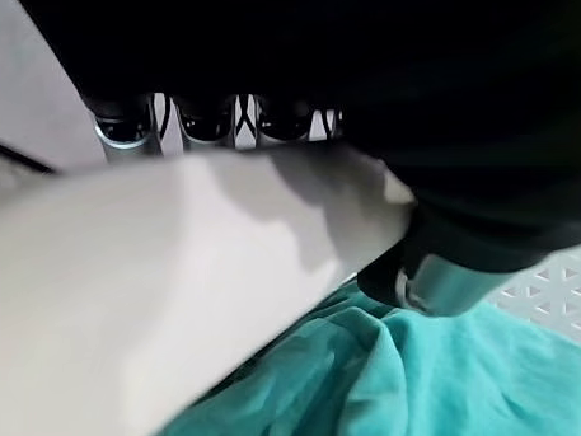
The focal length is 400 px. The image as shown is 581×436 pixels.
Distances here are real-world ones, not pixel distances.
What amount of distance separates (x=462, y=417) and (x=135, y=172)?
0.117 metres

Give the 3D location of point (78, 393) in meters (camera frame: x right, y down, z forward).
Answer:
(-0.034, 0.028, 0.059)

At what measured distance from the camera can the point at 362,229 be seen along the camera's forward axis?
94mm

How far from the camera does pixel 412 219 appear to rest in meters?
0.092

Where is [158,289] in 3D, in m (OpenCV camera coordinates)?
(-0.023, 0.012, 0.067)

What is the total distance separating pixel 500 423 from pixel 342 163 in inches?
3.88

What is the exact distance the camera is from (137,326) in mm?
64

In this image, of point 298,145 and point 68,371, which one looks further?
point 298,145

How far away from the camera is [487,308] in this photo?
154 millimetres

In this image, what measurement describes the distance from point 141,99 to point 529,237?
82mm

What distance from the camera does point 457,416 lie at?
0.120 metres

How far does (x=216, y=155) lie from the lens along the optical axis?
2.96 inches

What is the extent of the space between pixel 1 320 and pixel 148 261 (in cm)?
2.4

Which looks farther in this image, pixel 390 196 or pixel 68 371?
pixel 390 196

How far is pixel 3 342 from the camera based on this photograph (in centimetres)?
5.7

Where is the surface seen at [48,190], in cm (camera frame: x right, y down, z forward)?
(-3.9, -0.5, 6.2)

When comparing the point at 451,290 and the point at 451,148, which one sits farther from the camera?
the point at 451,290

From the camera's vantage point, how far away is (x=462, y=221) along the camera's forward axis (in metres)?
0.078

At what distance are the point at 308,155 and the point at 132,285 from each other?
0.045 m

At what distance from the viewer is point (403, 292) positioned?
0.334 ft
